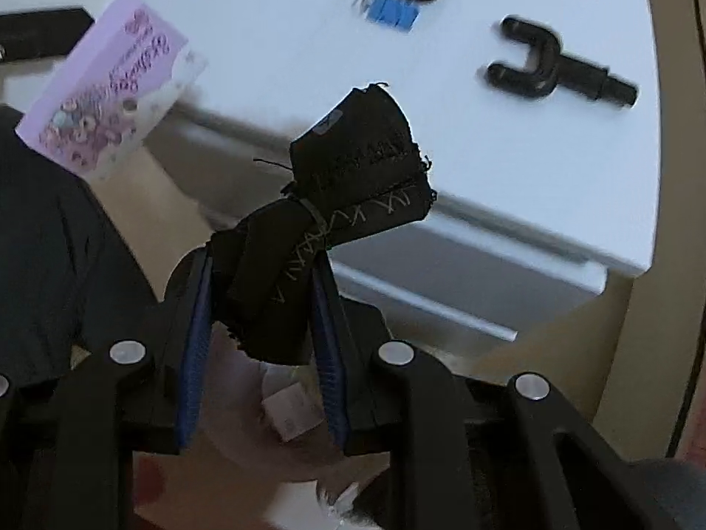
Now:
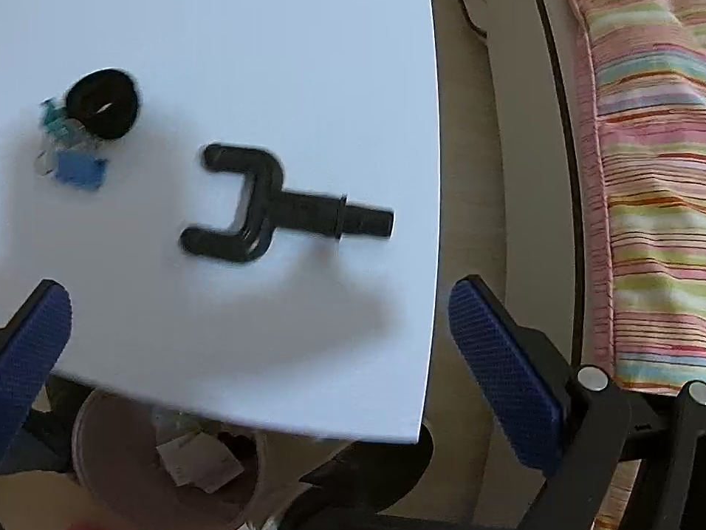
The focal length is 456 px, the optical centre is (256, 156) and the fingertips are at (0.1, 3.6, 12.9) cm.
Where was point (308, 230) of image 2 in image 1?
[577, 90]
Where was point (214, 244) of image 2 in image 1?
[513, 78]
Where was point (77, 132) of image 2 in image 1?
out of view
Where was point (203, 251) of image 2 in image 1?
[503, 85]
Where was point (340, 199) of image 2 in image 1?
[604, 70]
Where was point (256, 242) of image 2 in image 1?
[544, 82]
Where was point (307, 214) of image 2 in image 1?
[583, 71]
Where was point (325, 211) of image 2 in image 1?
[594, 76]
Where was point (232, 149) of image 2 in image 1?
[525, 24]
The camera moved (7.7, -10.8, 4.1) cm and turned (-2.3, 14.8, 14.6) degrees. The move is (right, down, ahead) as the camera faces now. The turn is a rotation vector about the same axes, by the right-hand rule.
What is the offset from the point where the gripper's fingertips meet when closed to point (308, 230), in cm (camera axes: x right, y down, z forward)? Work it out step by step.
Same point in image 1: (577, 90)
Lens distortion: too large to triangulate
Depth by eye ≈ 17.6 cm
Right of the camera = (x − centre x) × depth ÷ focal length = (308 − 256) × 17.6 ÷ 456 = 2.0 cm
Down from the camera = (y − centre y) × depth ÷ focal length = (230 − 156) × 17.6 ÷ 456 = 2.9 cm
From the fingertips = (right, down, depth) − fingertips = (2.0, 2.9, 17.6) − (0.1, 3.6, 12.9) = (1.9, -0.7, 4.7) cm
Between the fingers? no
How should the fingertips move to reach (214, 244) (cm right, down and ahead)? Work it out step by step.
Same point in image 1: (513, 78)
Lens distortion: too large to triangulate
Depth by eye ≈ 17.7 cm
Right of the camera = (x − centre x) × depth ÷ focal length = (214 − 256) × 17.7 ÷ 456 = -1.6 cm
Down from the camera = (y − centre y) × depth ÷ focal length = (244 − 156) × 17.7 ÷ 456 = 3.4 cm
From the fingertips = (right, down, depth) − fingertips = (-1.6, 3.4, 17.7) − (0.1, 3.6, 12.9) = (-1.7, -0.2, 4.8) cm
Between the fingers? no
